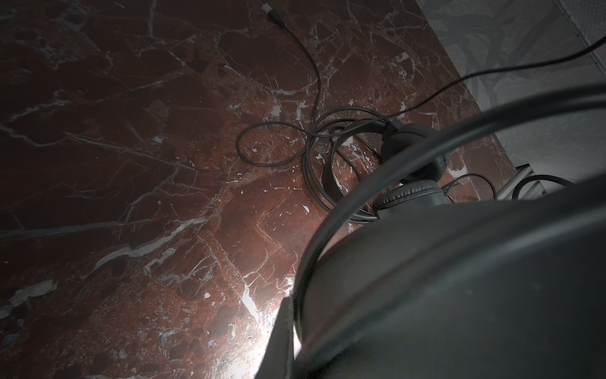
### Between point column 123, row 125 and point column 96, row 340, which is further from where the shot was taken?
Point column 123, row 125

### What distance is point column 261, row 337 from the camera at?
26.1 centimetres

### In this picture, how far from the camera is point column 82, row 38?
27.8 centimetres

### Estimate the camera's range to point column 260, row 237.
29.2 centimetres

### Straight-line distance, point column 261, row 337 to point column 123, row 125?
30.3 centimetres

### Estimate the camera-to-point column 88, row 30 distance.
28.4 centimetres

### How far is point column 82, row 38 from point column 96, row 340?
34.3 centimetres

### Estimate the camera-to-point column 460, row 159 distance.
49.1 centimetres

